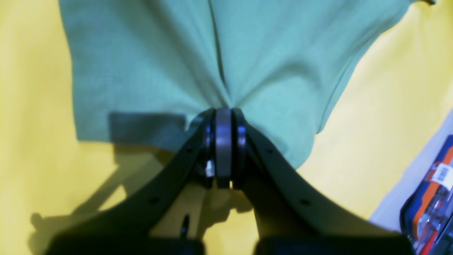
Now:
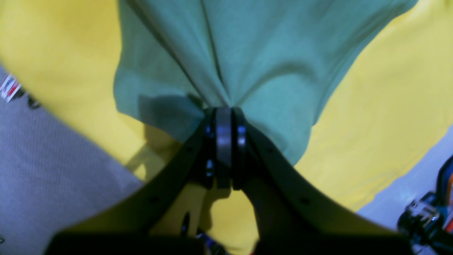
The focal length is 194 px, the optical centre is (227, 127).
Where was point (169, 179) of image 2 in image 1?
on the gripper
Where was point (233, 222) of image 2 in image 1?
out of view
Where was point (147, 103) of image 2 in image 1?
moved
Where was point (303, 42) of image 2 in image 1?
hidden
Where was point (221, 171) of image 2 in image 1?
on the gripper
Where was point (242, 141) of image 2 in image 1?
on the gripper
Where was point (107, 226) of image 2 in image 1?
on the gripper
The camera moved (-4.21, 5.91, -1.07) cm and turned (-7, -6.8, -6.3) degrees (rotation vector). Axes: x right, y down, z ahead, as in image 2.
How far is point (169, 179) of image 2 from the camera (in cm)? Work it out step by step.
Same point in image 1: it moves with the camera, so can't triangulate
Depth by eye ≈ 6.7 cm
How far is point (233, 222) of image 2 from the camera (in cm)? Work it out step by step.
Same point in image 1: out of view, so can't triangulate
Depth by eye ≈ 21.7 cm
